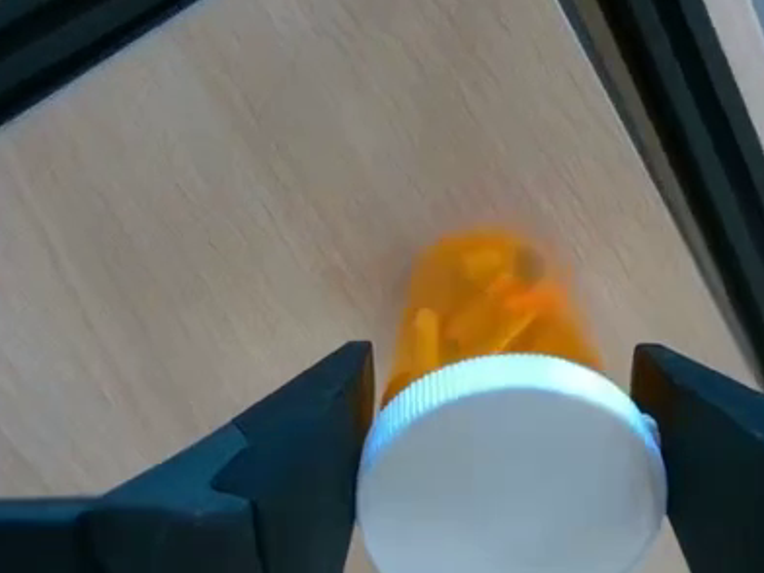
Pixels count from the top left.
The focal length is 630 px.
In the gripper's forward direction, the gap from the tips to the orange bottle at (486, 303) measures 1.4 inches.
